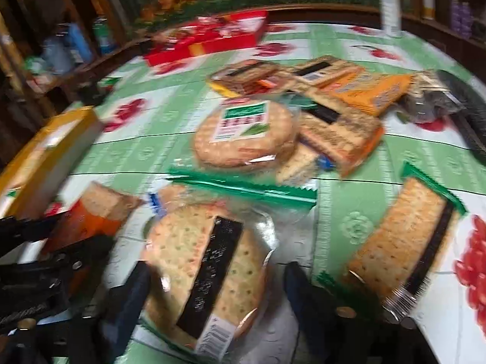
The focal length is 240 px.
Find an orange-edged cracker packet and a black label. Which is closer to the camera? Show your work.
Orange-edged cracker packet: pixel (370, 92), depth ≈ 15.5 cm
Black label: pixel (225, 236), depth ≈ 10.6 cm
Comparison: 10.6 < 15.5
Answer: black label
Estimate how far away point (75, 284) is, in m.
0.155
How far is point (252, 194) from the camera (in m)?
0.139
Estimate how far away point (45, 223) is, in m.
0.171
